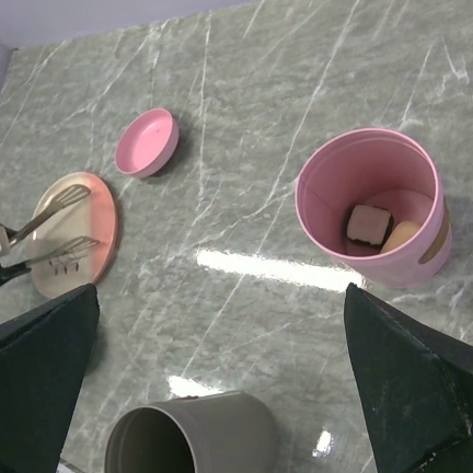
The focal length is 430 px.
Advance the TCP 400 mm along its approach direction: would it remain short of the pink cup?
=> no
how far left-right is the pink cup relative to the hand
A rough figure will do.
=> right 141 mm
